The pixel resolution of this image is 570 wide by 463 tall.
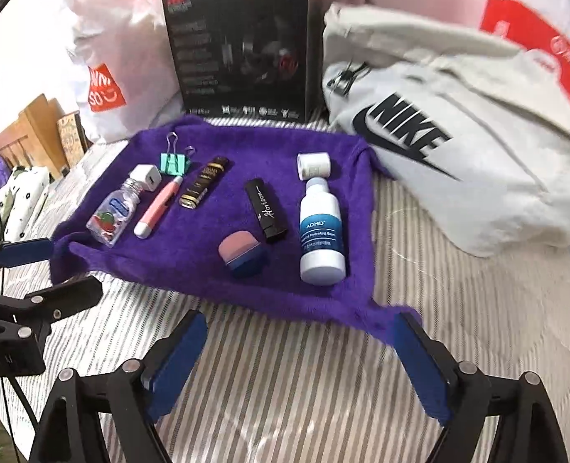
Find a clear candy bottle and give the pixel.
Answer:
[114, 215]

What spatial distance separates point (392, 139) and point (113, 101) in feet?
1.317

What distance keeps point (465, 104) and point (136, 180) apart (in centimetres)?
36.0

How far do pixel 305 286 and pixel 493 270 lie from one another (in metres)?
0.212

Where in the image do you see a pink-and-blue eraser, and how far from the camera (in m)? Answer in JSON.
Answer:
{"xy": [242, 252], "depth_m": 0.212}

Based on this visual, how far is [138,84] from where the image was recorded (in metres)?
0.300

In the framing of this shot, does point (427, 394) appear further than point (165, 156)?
No

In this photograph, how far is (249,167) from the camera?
0.995 feet

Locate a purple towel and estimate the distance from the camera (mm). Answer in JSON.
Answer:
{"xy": [195, 252], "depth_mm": 236}

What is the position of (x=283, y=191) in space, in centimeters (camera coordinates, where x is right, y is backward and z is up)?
(-0.2, -27.6, 4.4)

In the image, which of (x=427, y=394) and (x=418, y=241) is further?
(x=418, y=241)

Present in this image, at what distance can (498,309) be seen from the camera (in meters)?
0.183

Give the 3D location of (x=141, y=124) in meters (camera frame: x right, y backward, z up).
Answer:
(-0.249, -0.363, 0.186)

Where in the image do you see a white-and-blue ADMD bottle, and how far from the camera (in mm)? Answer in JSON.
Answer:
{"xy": [320, 232], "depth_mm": 200}

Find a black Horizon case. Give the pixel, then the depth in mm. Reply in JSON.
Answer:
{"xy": [266, 210], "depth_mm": 246}

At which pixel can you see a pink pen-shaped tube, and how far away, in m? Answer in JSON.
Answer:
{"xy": [156, 207], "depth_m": 0.260}

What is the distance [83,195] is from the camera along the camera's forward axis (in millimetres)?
314

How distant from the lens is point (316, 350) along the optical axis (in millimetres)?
184

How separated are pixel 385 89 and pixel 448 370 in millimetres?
269

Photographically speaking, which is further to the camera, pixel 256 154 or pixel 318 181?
pixel 256 154

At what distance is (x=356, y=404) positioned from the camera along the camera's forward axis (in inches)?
6.12

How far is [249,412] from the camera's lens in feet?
0.510

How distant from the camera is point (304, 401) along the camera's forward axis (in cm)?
16.0
